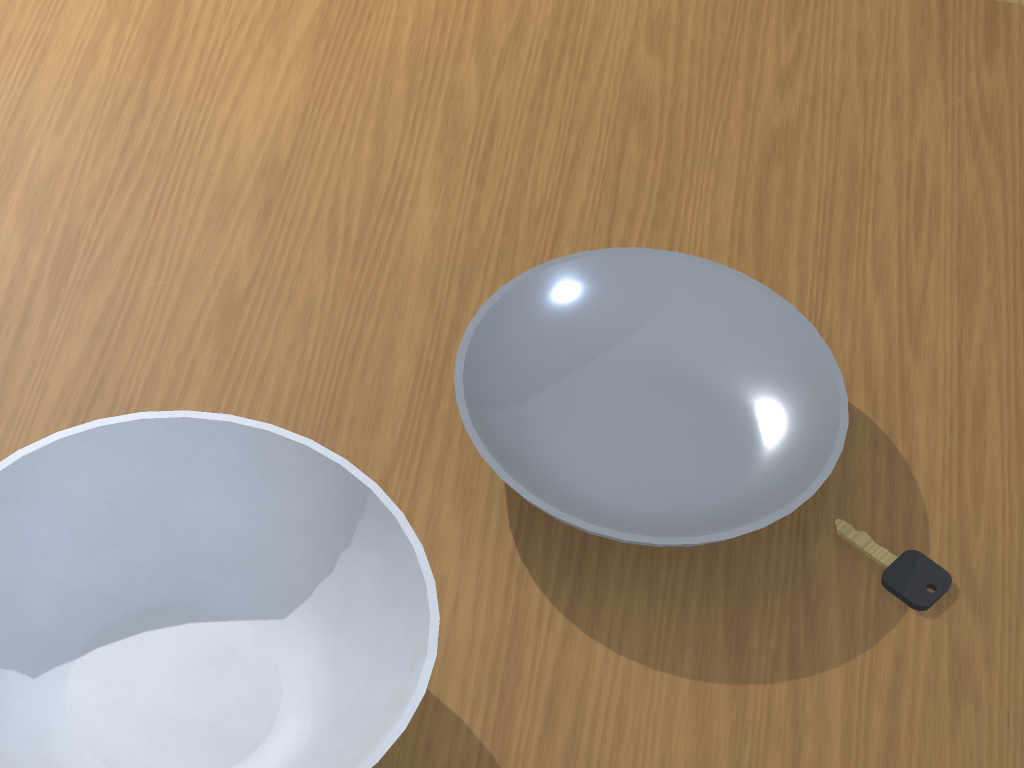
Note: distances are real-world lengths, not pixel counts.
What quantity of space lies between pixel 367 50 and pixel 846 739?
14.75 inches

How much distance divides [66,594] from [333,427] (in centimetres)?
12.2

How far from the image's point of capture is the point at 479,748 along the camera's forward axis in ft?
2.57

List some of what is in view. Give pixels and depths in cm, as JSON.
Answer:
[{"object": "key", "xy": [901, 570], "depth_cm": 84.3}]

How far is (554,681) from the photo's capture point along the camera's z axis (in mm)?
803

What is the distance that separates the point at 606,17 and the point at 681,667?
0.34 m

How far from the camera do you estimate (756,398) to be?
0.89 m

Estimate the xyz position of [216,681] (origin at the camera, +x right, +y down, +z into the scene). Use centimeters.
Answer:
(-9.7, 9.7, 78.6)

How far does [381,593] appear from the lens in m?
0.79

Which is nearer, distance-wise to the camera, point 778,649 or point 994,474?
point 778,649

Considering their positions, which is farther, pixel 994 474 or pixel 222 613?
pixel 994 474

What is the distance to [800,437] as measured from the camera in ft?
2.84

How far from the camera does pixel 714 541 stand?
813 millimetres

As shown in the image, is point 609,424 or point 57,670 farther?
point 609,424

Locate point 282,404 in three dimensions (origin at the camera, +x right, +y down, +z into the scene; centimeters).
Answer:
(-8.3, 0.7, 87.3)

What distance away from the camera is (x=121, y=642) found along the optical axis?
79.3cm

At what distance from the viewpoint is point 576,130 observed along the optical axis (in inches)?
38.84

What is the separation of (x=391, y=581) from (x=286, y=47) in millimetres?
307
